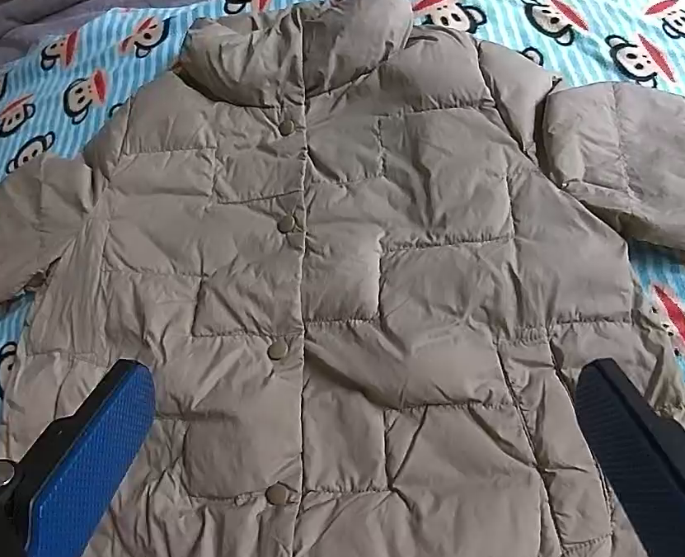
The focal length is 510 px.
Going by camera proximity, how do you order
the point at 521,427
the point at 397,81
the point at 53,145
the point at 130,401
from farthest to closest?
the point at 53,145
the point at 397,81
the point at 521,427
the point at 130,401

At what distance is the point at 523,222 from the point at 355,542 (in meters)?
0.250

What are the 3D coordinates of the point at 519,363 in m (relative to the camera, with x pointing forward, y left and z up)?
(0.323, -0.117, -0.059)

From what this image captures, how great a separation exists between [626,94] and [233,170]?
1.201 ft

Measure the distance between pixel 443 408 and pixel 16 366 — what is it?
1.240 ft

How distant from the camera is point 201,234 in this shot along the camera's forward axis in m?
0.418

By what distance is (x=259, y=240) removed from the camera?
405 millimetres

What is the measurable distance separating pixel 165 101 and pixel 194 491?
1.171 ft

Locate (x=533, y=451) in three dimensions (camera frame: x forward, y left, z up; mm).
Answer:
(294, -119, -113)

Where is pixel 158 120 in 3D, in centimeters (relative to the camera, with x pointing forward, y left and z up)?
(45.7, 18.1, 15.0)

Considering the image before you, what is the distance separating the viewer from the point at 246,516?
0.301 metres

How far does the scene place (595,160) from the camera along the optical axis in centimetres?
36.7

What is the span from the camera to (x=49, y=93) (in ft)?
1.859

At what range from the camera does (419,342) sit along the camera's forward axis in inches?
13.22

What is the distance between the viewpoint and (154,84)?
18.58 inches

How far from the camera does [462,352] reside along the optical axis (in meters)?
0.330

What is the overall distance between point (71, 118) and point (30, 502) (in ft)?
1.978

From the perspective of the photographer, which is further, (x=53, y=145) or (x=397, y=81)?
(x=53, y=145)

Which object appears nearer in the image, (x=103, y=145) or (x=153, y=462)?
(x=153, y=462)

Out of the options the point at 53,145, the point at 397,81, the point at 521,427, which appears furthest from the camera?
the point at 53,145

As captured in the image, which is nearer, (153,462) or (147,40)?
(153,462)

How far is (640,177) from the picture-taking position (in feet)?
1.155

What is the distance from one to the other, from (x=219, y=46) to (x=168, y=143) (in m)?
0.105
